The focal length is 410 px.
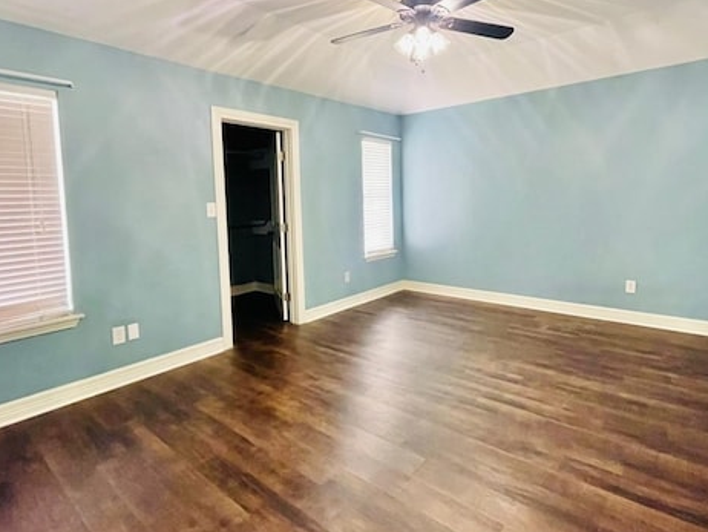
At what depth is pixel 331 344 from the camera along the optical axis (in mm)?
3822

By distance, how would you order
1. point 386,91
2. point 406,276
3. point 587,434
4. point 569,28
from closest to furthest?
point 587,434 → point 569,28 → point 386,91 → point 406,276

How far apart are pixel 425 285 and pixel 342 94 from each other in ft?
8.91

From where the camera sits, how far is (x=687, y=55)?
3.17 m

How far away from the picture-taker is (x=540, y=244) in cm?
443

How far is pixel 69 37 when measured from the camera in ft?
8.76

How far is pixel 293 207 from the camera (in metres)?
4.23

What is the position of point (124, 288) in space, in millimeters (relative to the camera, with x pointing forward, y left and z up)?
(3141, 1671, -146)

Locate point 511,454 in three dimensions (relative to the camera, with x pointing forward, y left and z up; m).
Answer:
(2.15, -0.81, -0.95)

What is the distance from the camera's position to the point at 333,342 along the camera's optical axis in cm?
386

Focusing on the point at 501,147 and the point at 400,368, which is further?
the point at 501,147

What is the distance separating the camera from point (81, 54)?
108 inches

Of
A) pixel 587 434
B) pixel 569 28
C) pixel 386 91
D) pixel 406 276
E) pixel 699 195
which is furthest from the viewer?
pixel 406 276

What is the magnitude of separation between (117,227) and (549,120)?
416cm

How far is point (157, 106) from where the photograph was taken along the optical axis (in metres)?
3.13

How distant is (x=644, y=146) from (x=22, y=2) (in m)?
4.83

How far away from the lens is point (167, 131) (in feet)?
10.6

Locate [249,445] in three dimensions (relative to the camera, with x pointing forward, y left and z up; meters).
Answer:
(2.37, 0.56, -0.96)

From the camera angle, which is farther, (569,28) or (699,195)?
(699,195)

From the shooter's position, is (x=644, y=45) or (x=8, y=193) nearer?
(x=8, y=193)

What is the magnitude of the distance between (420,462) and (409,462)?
2.1 inches

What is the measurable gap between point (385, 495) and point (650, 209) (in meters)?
3.56

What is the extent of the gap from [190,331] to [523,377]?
2.67 meters
